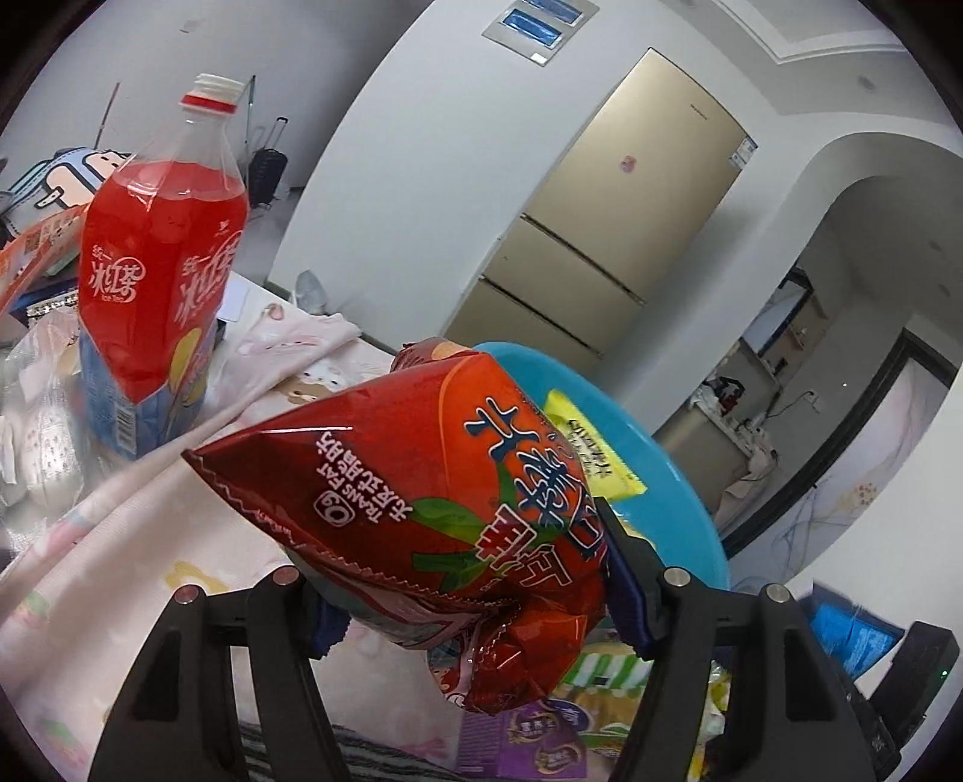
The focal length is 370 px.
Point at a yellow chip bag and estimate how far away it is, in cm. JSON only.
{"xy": [610, 476], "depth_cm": 34.7}
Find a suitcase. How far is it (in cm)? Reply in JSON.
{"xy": [265, 169], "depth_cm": 213.7}
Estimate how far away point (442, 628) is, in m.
0.081
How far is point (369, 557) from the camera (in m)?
0.063
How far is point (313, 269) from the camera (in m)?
1.657
